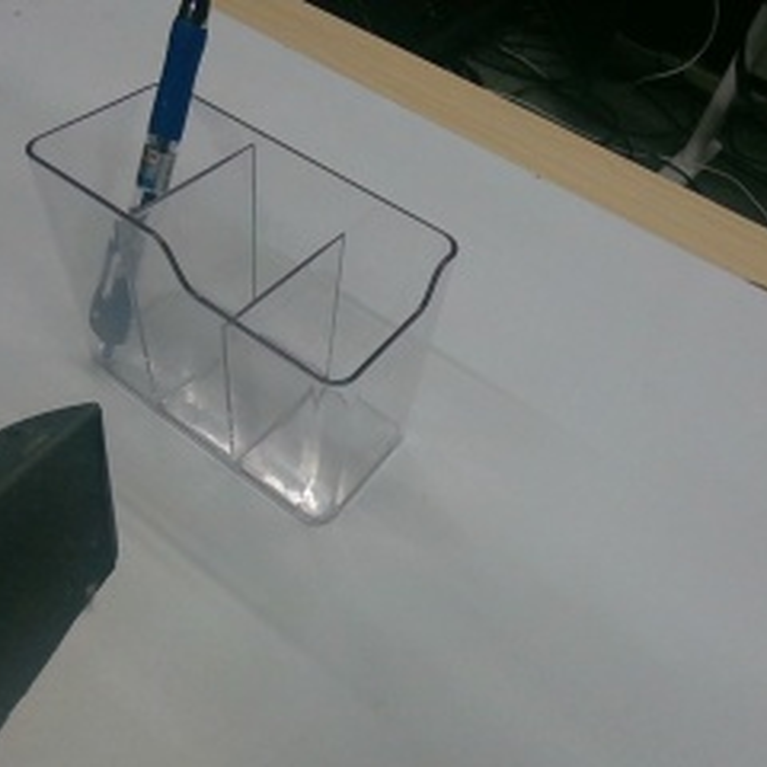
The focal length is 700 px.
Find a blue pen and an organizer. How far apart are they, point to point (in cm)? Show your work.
Blue pen: at (113, 298), depth ≈ 24.0 cm
Organizer: at (263, 311), depth ≈ 22.1 cm
Difference across the image ≈ 5.6 cm
Depth difference = 24.0 - 22.1 = 1.9 cm
Straight-line distance = sqrt(difference across the image^2 + depth difference^2) = sqrt(5.6^2 + 1.9^2) = 5.9 cm
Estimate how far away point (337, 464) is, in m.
0.228
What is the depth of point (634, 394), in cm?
32.0
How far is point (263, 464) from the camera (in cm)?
25.0
